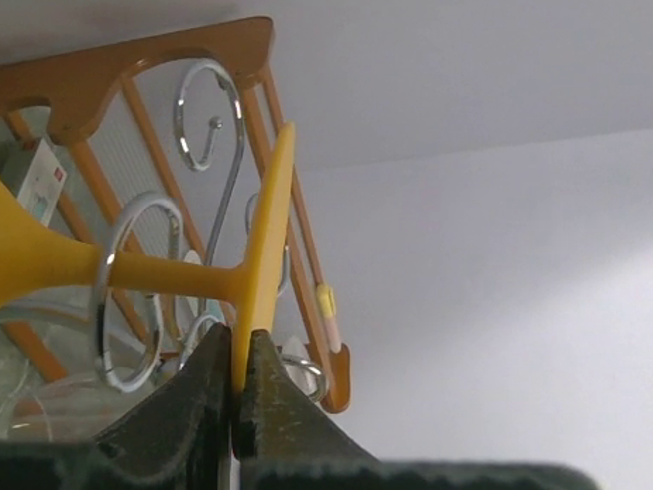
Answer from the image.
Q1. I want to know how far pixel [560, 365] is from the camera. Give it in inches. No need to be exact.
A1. 38 inches

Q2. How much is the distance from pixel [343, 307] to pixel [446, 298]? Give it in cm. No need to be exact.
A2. 17 centimetres

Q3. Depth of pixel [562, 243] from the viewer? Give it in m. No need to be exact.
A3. 0.99 metres

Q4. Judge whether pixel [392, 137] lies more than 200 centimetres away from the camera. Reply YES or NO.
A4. NO

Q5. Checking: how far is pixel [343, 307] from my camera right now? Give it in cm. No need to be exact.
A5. 103 centimetres

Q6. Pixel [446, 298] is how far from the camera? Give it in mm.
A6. 1009 millimetres

